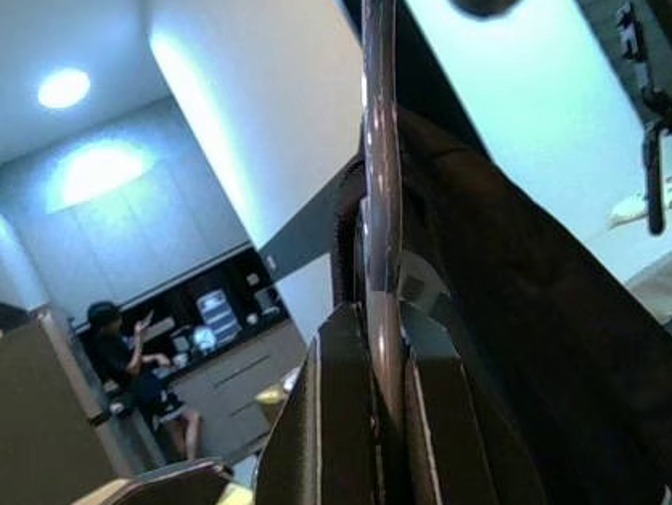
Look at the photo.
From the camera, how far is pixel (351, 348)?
0.085 metres

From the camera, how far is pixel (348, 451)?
0.072 metres

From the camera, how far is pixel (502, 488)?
0.072 metres

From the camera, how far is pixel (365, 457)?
0.072 metres

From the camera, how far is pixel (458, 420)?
0.075 metres

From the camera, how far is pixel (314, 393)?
0.078 metres

